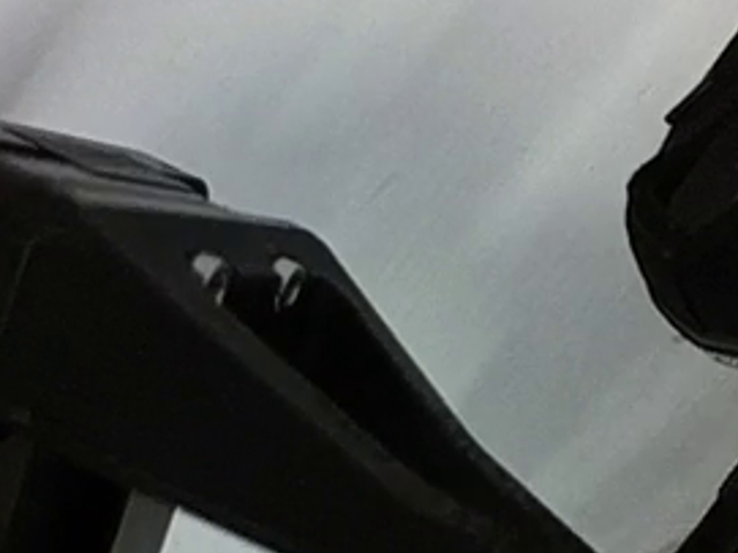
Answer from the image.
Input: For this image, determine the depth of the surface at [339, 243]. (Unit: inches) Leave out the unit.
Output: 12.2
Input: How far away from the viewer does the surface at [491, 251] sit in inches? Leave out the unit.
Output: 10.9
Input: If you stretched a string from the surface at [80, 330] straight to the surface at [469, 461], how long would it be in inches? Leave out the unit.
Output: 2.1
Input: How far does the surface at [690, 1] lie from the point of view of this shot in inches? Leave out the unit.
Output: 10.7
Input: Need the farther of the surface at [505, 222] and the surface at [80, 330] from the camera.
Output: surface at [505, 222]
Input: distance from camera to the surface at [469, 461] in inches? Leave out the unit.
Output: 4.6
Input: Compute the depth of the surface at [447, 74] in camera coordinates. (Unit: inches) Leave out the unit.
Output: 12.3
Input: If I drew a straight line from the surface at [505, 222] to the surface at [690, 1], how long would it be in inches? Leave out the unit.
Output: 3.6
